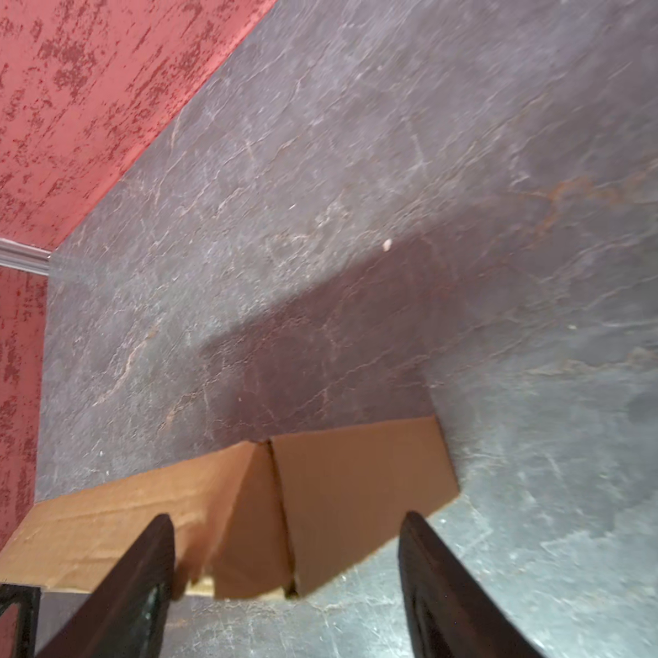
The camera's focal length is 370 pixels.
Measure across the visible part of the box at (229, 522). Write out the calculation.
True span ≈ 26.0 cm
Edge pixels: (1, 552), (458, 493)
Apparent span = √((458 − 1)² + (552 − 493)²) = 461 px
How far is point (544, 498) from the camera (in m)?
0.18
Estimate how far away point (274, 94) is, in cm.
35.2
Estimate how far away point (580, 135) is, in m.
0.19
